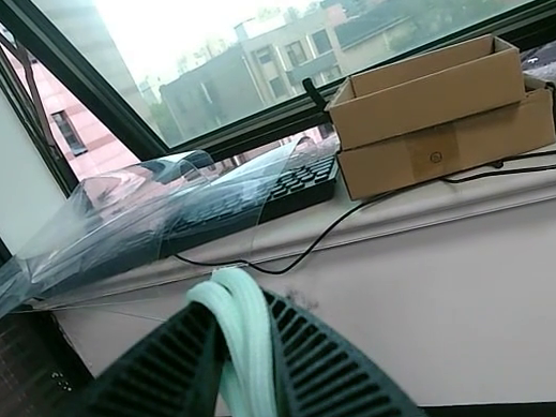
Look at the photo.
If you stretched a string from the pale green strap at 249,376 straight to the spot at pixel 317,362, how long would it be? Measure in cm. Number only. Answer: 1.9
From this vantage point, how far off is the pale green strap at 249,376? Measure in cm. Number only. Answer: 10.8
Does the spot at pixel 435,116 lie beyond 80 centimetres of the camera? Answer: Nope
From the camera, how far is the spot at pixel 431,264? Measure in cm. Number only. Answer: 44.9
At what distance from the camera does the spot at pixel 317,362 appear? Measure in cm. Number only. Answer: 9.8
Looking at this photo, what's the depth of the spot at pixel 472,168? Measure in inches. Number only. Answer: 15.9
